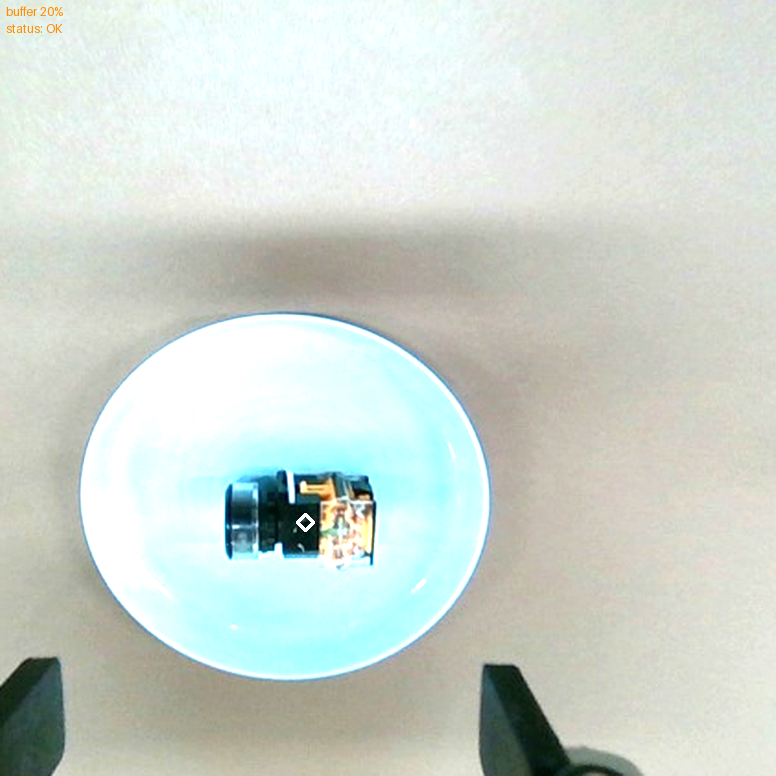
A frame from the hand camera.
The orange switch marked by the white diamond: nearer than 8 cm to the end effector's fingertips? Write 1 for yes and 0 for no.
0
